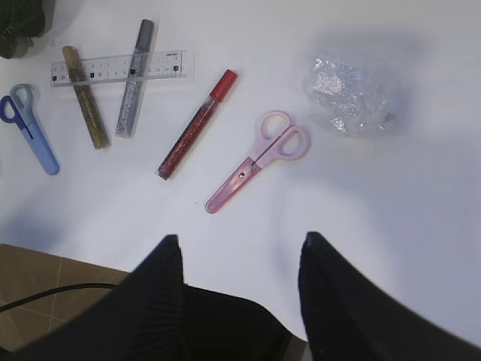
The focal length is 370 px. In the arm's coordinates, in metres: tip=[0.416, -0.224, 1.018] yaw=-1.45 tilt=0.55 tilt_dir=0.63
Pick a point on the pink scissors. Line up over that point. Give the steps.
Pink scissors: at (267, 150)
Going straight down, the gripper lands at: (305, 203)
Gap right in the image ≈ -0.035 m
Gap up in the image ≈ 0.051 m
Image right, in the arm's axes = (cos(yaw), sin(yaw)) = (cos(-1.45), sin(-1.45)) = (0.121, -0.993)
Image up, in the arm's axes = (-sin(yaw), cos(yaw)) = (0.993, 0.121)
Move = gap right × image right + gap up × image up = -0.035 × (0.121, -0.993) + 0.051 × (0.993, 0.121) = (0.046, 0.041) m
Goal = tip + move = (0.416, -0.224) + (0.046, 0.041) = (0.462, -0.183) m
Distance to move = √(0.046² + 0.041²) = 0.062 m
Lined up before the move (within 0.02 m)? 0.062 ≥ 0.02, so no
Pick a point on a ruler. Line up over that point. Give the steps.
Ruler: at (173, 64)
Going straight down, the gripper lands at: (305, 203)
Gap right in the image ≈ -0.135 m
Gap up in the image ≈ 0.144 m
Image right, in the arm's axes = (cos(yaw), sin(yaw)) = (cos(-1.45), sin(-1.45)) = (0.121, -0.993)
Image up, in the arm's axes = (-sin(yaw), cos(yaw)) = (0.993, 0.121)
Move = gap right × image right + gap up × image up = -0.135 × (0.121, -0.993) + 0.144 × (0.993, 0.121) = (0.127, 0.151) m
Goal = tip + move = (0.416, -0.224) + (0.127, 0.151) = (0.543, -0.073) m
Distance to move = √(0.127² + 0.151²) = 0.197 m
Lined up before the move (within 0.02 m)? 0.197 ≥ 0.02, so no
